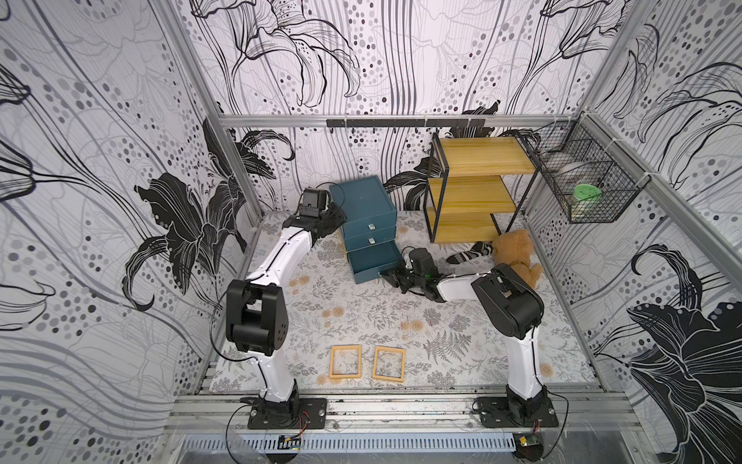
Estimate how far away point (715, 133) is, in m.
0.575
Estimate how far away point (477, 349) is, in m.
0.860
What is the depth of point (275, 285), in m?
0.506
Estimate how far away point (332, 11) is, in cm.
72.8
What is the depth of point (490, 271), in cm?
61.6
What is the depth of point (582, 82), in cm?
87.1
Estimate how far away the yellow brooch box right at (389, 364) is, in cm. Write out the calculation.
Edge pixels: (373, 364), (405, 364)
True size: about 9.3 cm
Size in pixels = 405 - 373 = 32 px
Focal length: about 280 px
Depth = focal length * true size / size in pixels = 280 * 9.3 / 32 = 81.4 cm
